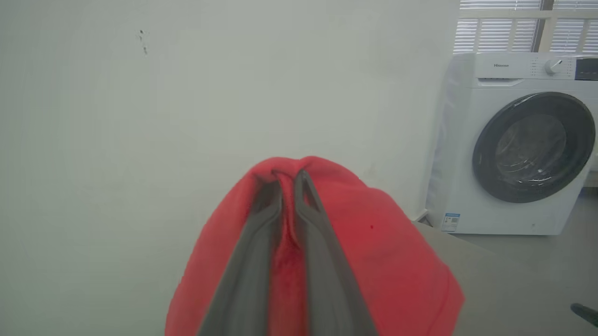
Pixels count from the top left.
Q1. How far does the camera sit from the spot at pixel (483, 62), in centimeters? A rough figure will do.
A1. Approximately 68 cm.

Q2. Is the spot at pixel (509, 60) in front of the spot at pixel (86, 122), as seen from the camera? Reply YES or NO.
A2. NO

